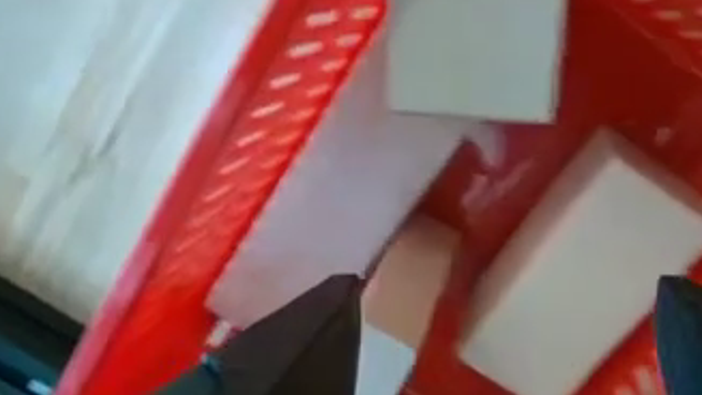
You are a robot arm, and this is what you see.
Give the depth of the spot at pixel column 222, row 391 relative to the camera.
7.1 cm.
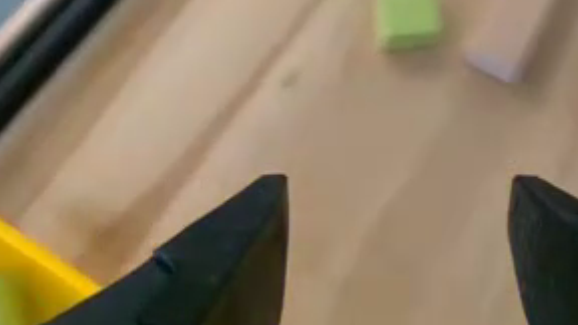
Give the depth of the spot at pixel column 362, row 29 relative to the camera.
34.8 cm.
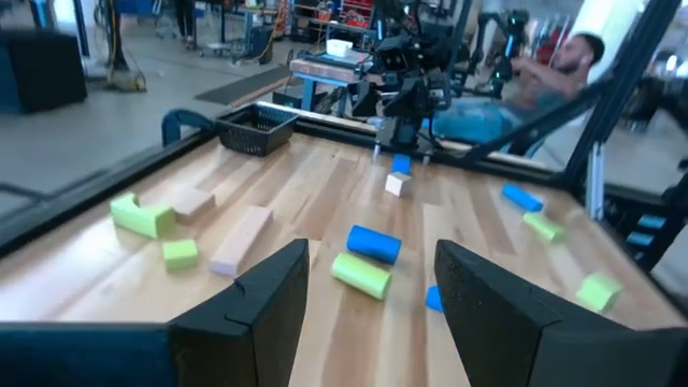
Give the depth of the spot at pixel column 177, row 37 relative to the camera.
501.4 cm.
